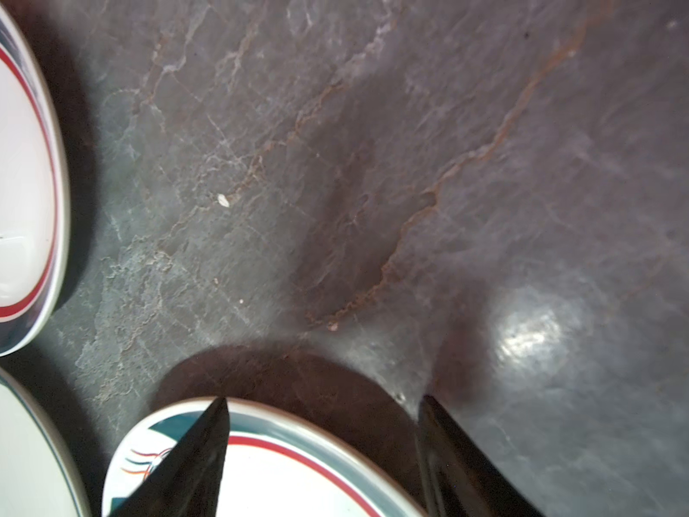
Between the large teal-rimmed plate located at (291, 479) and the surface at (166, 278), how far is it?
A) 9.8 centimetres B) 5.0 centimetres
A)
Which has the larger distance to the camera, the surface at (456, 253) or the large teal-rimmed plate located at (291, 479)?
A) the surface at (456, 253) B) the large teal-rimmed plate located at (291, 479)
B)
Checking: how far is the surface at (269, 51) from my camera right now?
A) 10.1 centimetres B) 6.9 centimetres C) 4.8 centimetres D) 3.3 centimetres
A)
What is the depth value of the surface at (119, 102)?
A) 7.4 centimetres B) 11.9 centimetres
B)
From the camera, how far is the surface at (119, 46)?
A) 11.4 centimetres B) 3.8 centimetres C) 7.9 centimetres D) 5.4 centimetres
A)
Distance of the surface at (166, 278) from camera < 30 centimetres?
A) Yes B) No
A)
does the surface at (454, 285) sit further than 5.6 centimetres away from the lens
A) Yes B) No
A)
